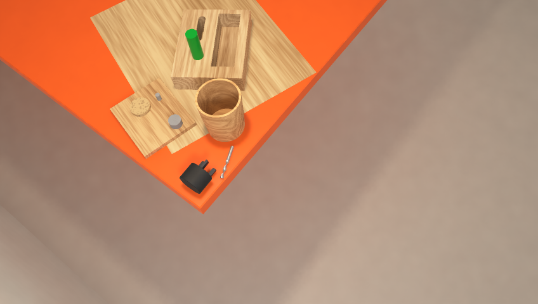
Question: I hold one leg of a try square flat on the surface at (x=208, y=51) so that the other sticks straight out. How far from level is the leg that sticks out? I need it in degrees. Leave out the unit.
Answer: 90

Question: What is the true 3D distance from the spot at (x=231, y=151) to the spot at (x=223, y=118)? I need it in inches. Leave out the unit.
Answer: 3.1

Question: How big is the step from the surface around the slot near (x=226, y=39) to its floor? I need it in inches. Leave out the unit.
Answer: 1.4

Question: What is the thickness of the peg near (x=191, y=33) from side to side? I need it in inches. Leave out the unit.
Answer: 0.8

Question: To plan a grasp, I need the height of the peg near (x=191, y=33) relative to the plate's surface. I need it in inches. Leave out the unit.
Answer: 2.3

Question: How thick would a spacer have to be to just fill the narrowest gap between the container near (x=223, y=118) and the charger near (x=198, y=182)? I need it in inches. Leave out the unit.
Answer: 1.8

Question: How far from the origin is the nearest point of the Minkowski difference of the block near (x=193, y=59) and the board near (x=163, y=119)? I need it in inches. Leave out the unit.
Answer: 0.4

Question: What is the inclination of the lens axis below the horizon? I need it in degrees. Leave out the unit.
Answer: 63

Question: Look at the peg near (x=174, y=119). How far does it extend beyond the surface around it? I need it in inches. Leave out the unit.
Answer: 0.5

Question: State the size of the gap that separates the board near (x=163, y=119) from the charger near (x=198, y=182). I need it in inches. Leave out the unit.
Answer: 2.6

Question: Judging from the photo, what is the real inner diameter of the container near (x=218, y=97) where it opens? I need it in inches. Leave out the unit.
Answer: 2.5

